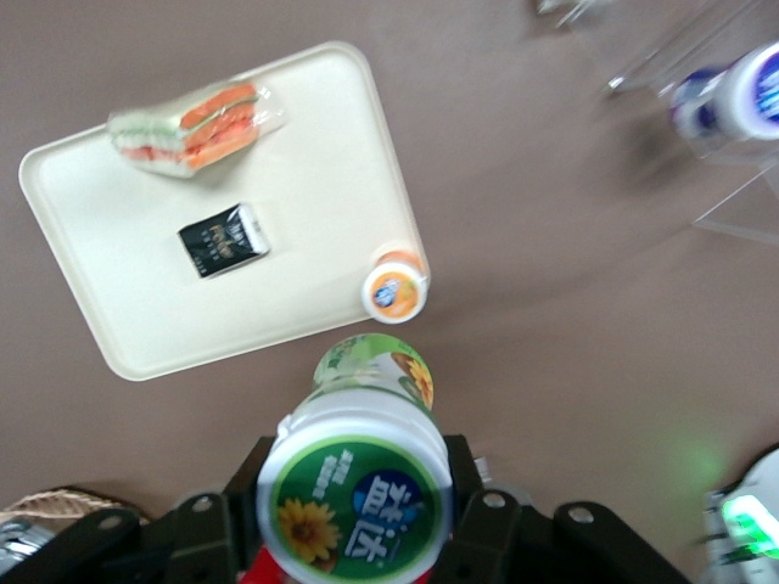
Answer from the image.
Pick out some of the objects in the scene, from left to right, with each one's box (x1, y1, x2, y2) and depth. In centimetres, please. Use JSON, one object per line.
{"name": "wicker basket", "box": [0, 487, 150, 533], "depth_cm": 57.8}
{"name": "white tray", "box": [19, 43, 424, 381], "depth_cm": 47.6}
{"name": "wrapped sandwich", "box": [107, 80, 284, 178], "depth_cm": 37.7}
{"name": "black small package", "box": [179, 203, 270, 277], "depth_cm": 46.5}
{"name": "white orange-labeled bottle", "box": [363, 249, 428, 324], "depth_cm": 41.5}

